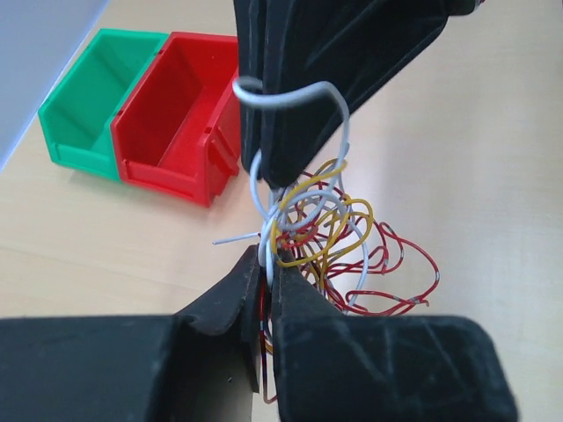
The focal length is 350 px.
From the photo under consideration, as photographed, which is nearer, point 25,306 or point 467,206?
point 467,206

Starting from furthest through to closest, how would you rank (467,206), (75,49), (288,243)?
1. (75,49)
2. (467,206)
3. (288,243)

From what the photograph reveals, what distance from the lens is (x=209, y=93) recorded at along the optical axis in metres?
0.447

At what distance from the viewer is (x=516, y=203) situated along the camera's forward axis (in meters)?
0.295

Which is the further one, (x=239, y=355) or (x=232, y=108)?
(x=232, y=108)

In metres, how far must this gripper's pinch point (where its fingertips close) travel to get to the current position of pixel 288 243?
0.018

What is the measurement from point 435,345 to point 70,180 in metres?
0.517

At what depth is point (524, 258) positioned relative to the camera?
27.5 centimetres

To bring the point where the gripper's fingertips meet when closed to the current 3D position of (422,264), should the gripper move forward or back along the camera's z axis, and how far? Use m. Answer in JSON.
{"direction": "forward", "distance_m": 0.144}

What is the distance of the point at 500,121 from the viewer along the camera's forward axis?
1.087 feet

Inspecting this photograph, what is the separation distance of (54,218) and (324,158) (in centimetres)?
34.4

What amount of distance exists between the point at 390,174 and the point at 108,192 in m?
0.333

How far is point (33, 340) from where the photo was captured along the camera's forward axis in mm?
33

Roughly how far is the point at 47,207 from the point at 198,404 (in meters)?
0.492

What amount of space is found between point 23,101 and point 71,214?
0.245 metres

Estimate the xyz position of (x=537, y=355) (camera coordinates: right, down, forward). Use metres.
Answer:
(0.184, 0.101, 0.246)

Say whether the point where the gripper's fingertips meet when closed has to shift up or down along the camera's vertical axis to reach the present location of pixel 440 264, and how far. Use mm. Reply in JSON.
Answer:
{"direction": "down", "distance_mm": 25}

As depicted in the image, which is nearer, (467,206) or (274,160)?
(274,160)

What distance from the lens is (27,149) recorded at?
505mm

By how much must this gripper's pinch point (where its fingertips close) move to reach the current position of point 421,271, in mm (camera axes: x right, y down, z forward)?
(123, 31, 142)

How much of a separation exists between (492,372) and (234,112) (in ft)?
1.141

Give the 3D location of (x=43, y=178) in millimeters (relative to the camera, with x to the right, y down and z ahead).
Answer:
(-330, -52, 468)

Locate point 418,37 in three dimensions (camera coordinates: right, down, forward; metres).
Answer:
(0.043, -0.057, 0.109)

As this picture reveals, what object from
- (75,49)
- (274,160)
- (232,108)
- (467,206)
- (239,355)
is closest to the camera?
(239,355)

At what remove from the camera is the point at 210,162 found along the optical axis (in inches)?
13.27

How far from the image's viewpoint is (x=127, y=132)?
0.364 metres

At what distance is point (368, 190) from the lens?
1.102 feet
